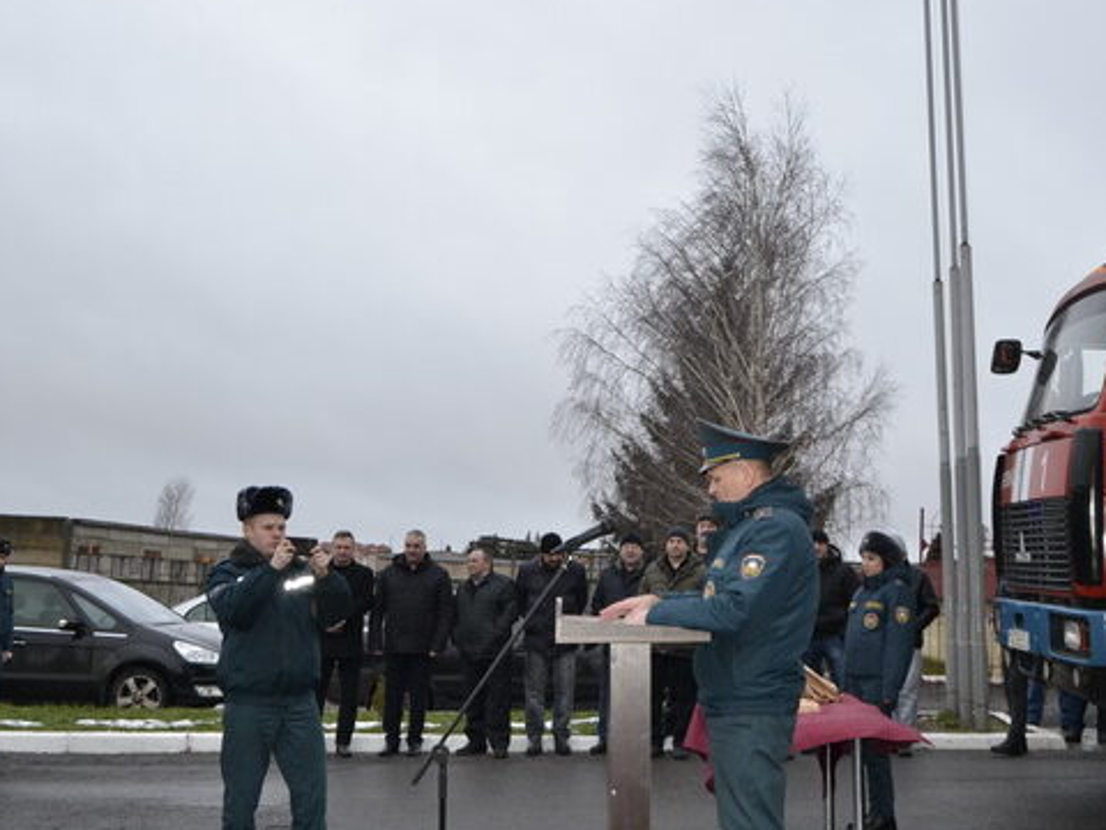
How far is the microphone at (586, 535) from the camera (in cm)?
503.5
